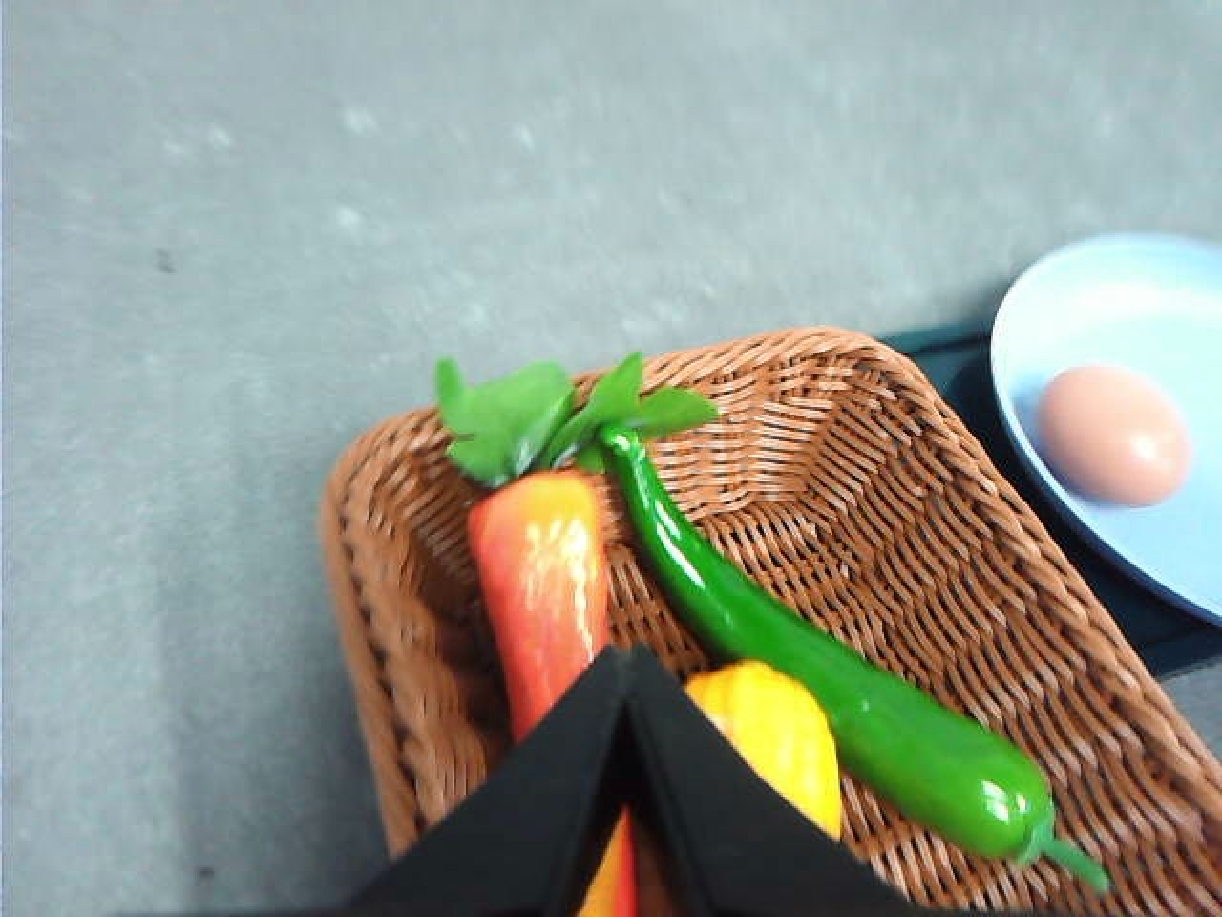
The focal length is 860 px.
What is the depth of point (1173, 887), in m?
0.223
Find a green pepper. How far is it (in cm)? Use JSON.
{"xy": [948, 772], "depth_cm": 23.2}
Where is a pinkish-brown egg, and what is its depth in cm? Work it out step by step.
Location: (1114, 438)
Opposite edges: (1115, 367), (1115, 501)
Apparent span = 501 - 367 = 134 px
Real span ≈ 5.3 cm
Distance = focal length · real span / apparent span = 860 · 5.3 / 134 = 34.0 cm
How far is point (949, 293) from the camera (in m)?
0.418
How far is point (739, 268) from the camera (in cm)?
41.3
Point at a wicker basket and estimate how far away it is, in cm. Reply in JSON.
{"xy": [837, 478], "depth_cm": 30.8}
